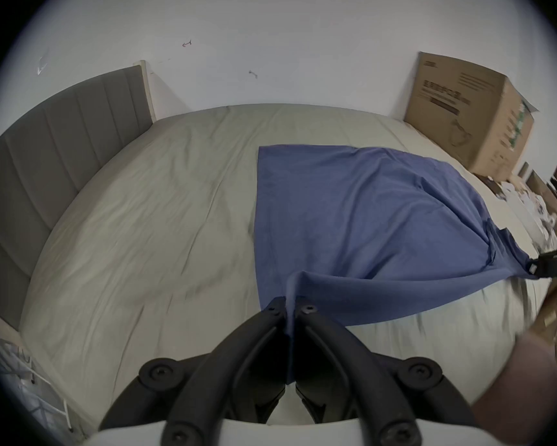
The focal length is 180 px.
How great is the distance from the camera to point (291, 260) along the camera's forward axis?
0.698 feet

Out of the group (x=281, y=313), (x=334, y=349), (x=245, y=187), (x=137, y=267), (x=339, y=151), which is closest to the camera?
(x=334, y=349)

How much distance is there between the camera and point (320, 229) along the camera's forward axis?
0.796ft

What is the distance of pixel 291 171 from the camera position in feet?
1.132

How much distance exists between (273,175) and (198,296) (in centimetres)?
24.2

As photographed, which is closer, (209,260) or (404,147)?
(209,260)

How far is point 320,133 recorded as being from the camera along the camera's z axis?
1.661 ft

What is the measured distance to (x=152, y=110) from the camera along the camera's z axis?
74.7 cm

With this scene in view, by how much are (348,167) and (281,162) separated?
5.53 inches

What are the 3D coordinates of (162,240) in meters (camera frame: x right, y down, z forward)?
(-0.171, 0.026, 0.237)

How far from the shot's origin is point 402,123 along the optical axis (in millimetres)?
794

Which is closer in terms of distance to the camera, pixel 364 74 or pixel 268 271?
pixel 268 271

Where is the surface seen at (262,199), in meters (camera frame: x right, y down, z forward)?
(-0.026, -0.037, 0.291)

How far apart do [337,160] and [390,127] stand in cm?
56.7

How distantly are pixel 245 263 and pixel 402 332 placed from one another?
0.660ft

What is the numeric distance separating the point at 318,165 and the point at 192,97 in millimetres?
872

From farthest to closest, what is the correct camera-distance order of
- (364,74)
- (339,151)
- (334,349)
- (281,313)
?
(364,74) > (339,151) > (281,313) > (334,349)

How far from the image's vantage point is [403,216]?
0.250m

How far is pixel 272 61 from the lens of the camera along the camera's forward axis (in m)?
0.673

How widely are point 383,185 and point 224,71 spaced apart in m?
0.917

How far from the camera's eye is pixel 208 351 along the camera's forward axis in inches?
5.69

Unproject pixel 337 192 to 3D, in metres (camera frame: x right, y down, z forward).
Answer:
(0.099, -0.051, 0.295)

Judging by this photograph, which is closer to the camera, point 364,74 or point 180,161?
point 180,161
